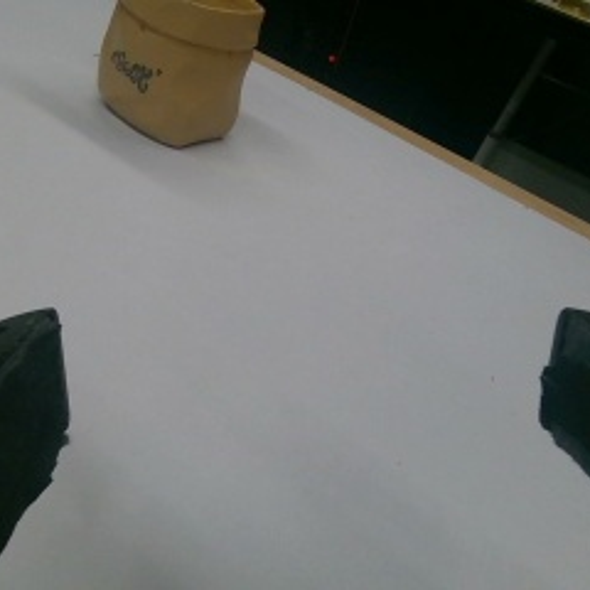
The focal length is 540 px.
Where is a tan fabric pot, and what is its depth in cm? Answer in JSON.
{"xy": [175, 67], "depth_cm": 27.5}
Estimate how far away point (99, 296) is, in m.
0.198
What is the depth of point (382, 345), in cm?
22.3
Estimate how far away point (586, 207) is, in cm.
152.6
